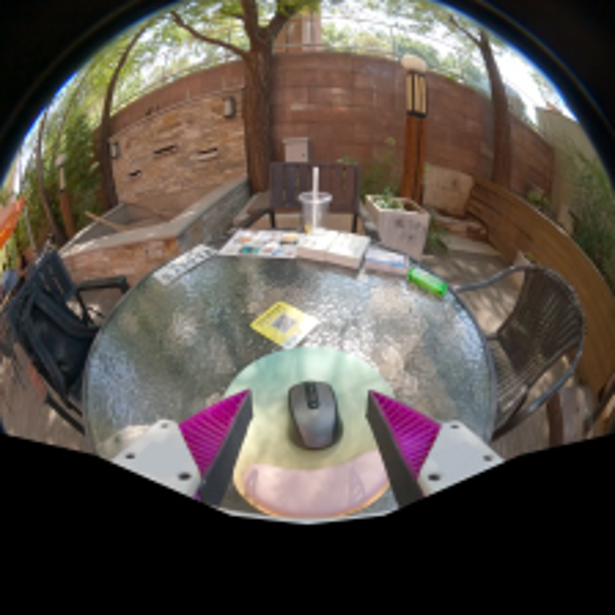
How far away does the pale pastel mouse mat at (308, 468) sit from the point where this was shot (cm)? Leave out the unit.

22.3

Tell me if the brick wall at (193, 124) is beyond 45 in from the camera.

yes

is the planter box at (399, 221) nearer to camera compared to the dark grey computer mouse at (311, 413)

no

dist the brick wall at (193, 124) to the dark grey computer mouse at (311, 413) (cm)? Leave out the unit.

371.8

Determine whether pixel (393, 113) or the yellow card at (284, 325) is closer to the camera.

yellow card at (284, 325)

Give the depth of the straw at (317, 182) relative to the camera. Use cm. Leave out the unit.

58.5

